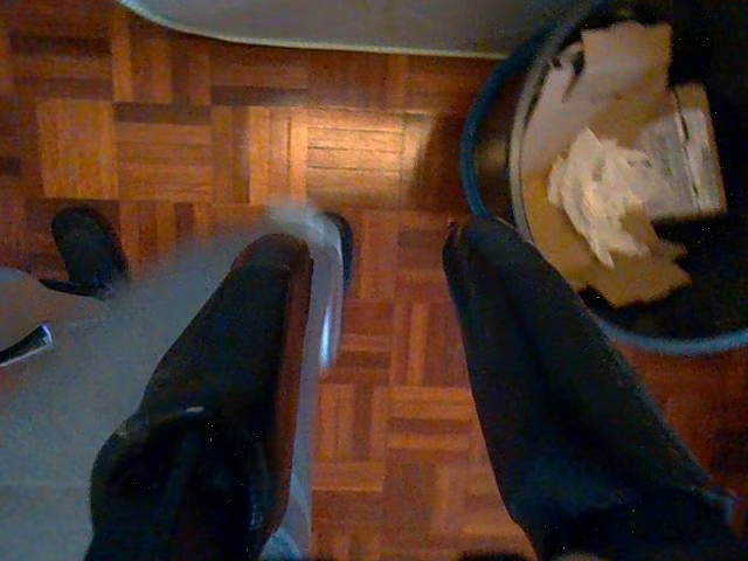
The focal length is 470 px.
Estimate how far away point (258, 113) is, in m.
0.601
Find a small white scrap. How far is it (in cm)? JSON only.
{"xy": [603, 180], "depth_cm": 48.8}
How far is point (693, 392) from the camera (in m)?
0.701
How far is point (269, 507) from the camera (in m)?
0.064
